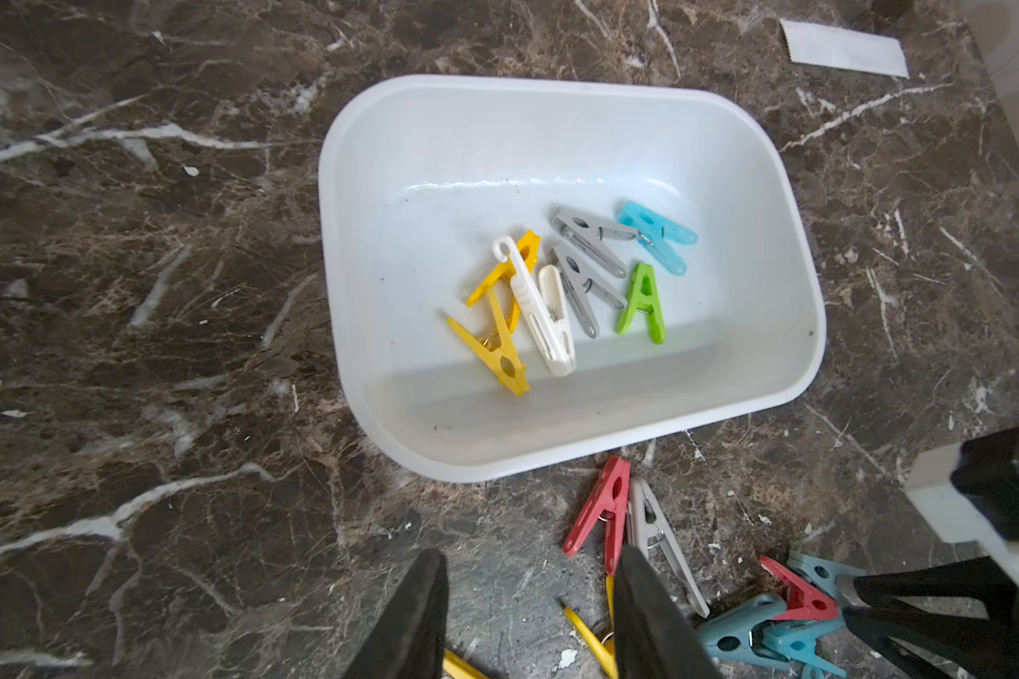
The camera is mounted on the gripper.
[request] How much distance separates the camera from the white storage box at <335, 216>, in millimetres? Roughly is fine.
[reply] 163
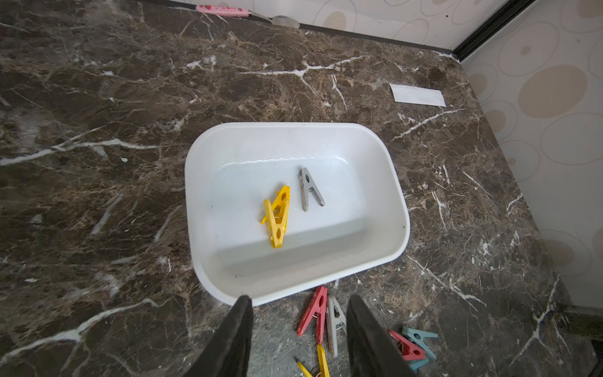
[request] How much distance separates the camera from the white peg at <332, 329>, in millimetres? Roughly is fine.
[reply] 243
